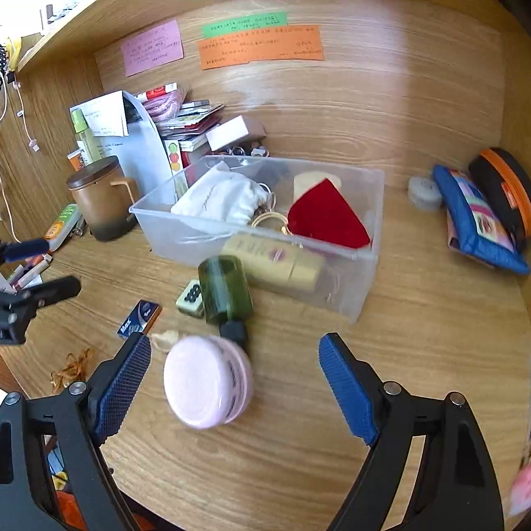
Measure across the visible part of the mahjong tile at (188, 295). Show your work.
True size ≈ 3.3 cm
Endpoints: (188, 283), (190, 316)
Size in pixels = √((190 - 188)² + (316 - 283)²) = 33 px
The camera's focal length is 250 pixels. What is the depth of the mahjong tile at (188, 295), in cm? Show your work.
Depth = focal length · true size / size in pixels = 250 · 3.3 / 33 = 25.0 cm
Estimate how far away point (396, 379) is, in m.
0.156
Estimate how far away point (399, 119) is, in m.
0.273
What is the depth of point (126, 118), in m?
0.319
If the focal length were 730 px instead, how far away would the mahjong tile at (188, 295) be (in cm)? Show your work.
Depth = focal length · true size / size in pixels = 730 · 3.3 / 33 = 73.0 cm
